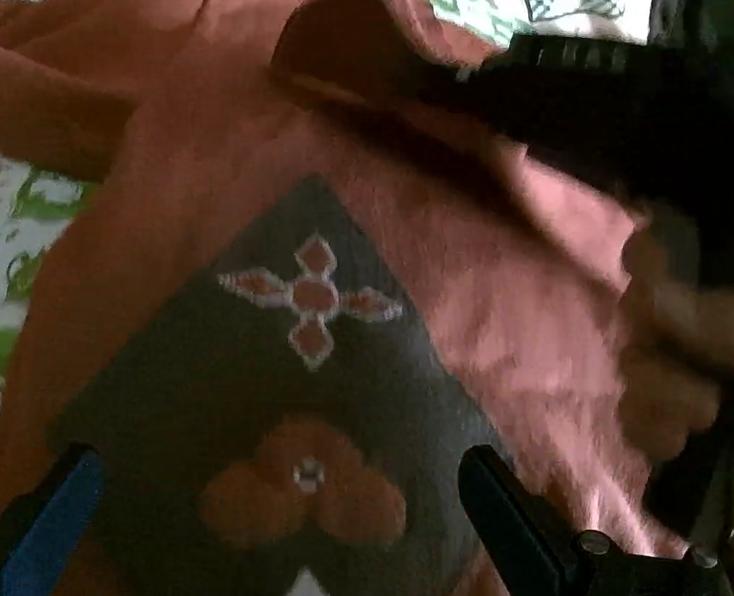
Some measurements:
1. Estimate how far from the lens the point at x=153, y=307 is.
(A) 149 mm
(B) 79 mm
A
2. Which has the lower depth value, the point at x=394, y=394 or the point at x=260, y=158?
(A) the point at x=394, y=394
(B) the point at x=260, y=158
A
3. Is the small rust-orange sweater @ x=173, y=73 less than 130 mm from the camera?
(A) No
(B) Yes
A
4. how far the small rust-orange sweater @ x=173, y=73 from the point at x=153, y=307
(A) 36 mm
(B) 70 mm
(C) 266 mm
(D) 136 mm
D
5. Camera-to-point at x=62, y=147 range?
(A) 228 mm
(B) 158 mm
B
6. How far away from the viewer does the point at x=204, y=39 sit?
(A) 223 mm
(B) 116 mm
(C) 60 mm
A
